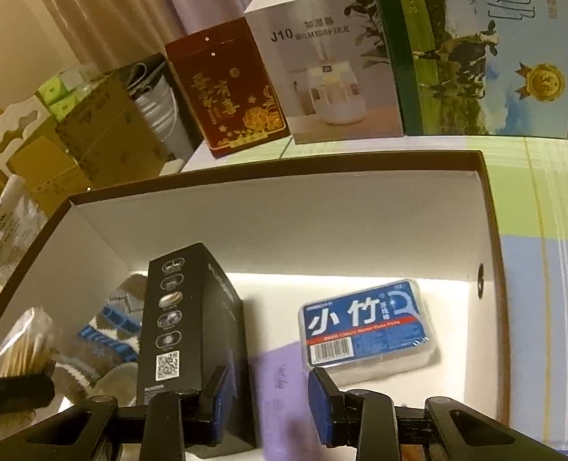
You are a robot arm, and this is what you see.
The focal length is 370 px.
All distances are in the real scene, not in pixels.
**Question:** Let me check the distance from point (x=295, y=11) to point (x=112, y=153).
**Answer:** About 886 millimetres.

**Question:** Of point (x=295, y=11) and point (x=46, y=341), which is a longer way from the camera?
**Answer:** Point (x=295, y=11).

**Question:** Which of point (x=176, y=265) and point (x=112, y=153) is at the front, depth-wise?
**Answer:** Point (x=176, y=265).

**Question:** How far off is point (x=225, y=142) from whoever took this picture?
**Answer:** About 476 millimetres.

**Question:** Point (x=111, y=253) is how far from point (x=545, y=442)?
**Answer:** About 410 millimetres.

**Question:** So how far away from us is point (x=111, y=253) in this picture?
**Answer:** About 357 millimetres.

